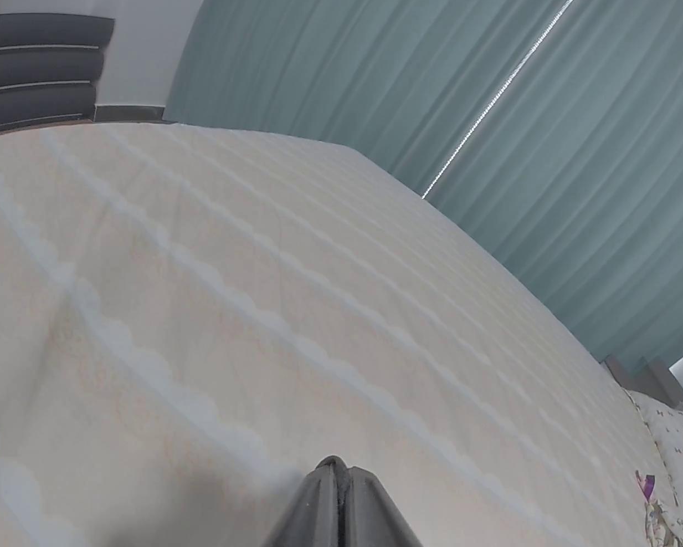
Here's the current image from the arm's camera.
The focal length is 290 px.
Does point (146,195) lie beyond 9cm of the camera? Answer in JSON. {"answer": true}
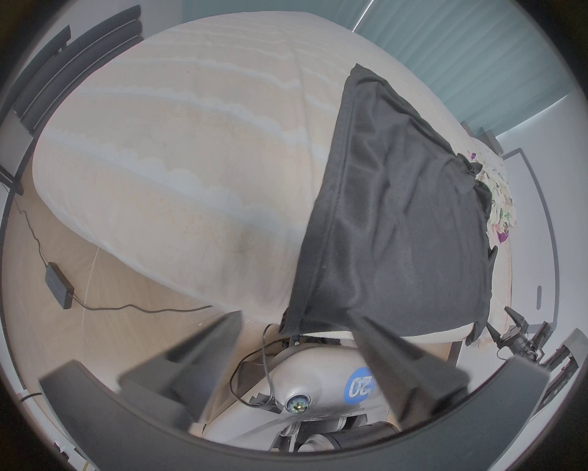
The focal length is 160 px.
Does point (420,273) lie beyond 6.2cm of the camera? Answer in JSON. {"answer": true}
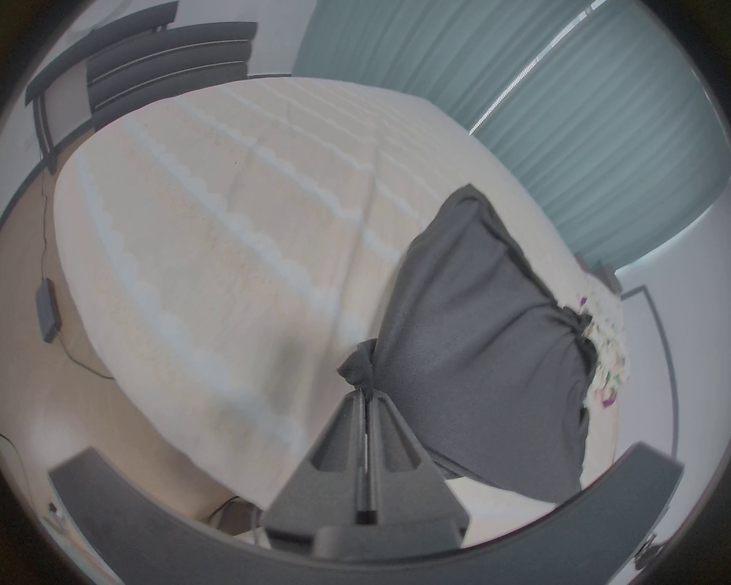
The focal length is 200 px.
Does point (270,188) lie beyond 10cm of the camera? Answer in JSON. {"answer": true}
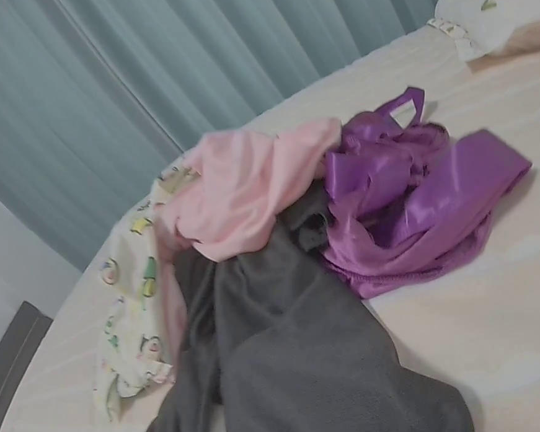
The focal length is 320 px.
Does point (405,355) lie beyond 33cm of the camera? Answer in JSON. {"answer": false}
